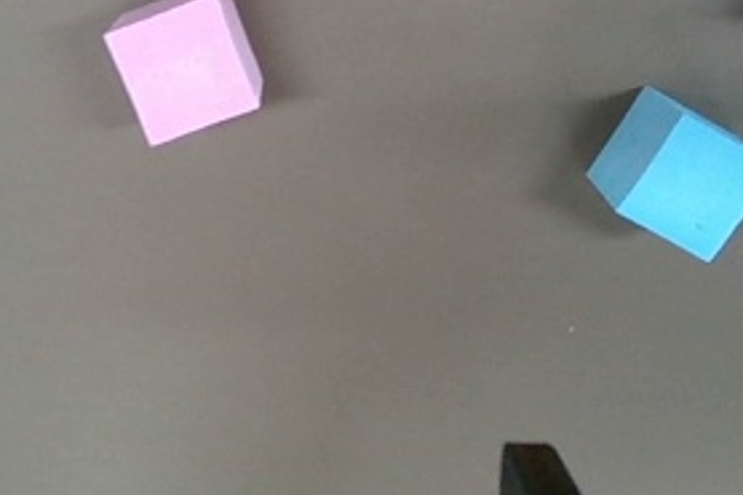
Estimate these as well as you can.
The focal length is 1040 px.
Say the light blue foam cube located at column 682, row 177 is blown leftward. Does it drift toward the edge or the middle of the image?
The middle

If every pixel's y is replaced by the image height minus y, which side of the pink block located at column 183, row 52 does the light blue foam cube located at column 682, row 177 land on, left or right?
Right

